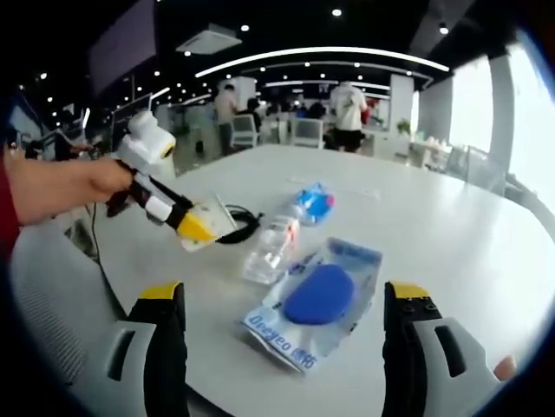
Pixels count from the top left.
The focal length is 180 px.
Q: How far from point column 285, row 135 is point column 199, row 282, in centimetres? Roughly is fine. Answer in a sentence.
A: The distance separating point column 199, row 282 and point column 285, row 135 is roughly 375 centimetres.
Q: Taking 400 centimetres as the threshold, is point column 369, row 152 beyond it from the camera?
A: nope
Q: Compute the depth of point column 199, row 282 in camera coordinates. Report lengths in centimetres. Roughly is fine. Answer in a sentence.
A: Point column 199, row 282 is at a depth of 25 centimetres.
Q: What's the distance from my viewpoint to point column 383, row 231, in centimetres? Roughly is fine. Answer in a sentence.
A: In camera coordinates, point column 383, row 231 has a depth of 35 centimetres.
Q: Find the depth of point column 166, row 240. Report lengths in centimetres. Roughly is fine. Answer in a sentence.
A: The camera is separated from point column 166, row 240 by 33 centimetres.
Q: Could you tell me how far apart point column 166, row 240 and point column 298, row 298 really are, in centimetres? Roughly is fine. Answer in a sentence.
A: As the crow flies, point column 166, row 240 to point column 298, row 298 is 29 centimetres.
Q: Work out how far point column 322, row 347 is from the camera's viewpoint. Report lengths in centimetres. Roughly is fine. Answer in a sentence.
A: Point column 322, row 347 has a depth from the camera of 15 centimetres.
